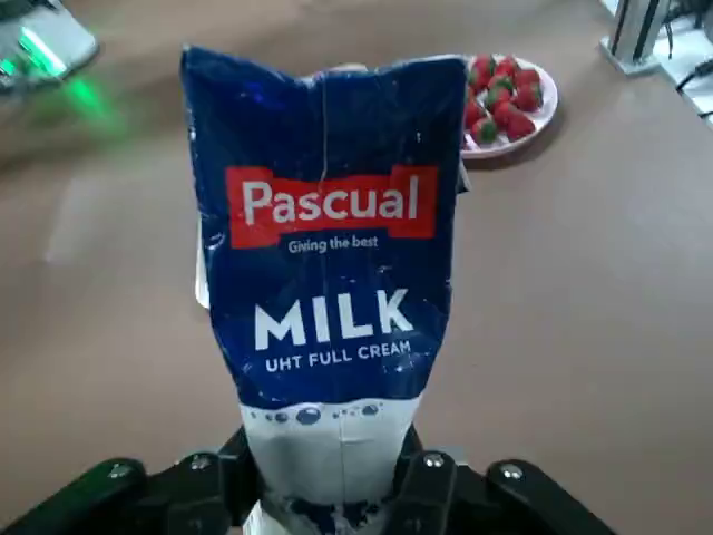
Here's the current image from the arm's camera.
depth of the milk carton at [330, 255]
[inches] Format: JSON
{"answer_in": 3.9}

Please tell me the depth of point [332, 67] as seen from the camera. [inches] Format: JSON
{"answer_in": 27.4}

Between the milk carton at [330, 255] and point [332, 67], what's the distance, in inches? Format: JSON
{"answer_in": 26.8}

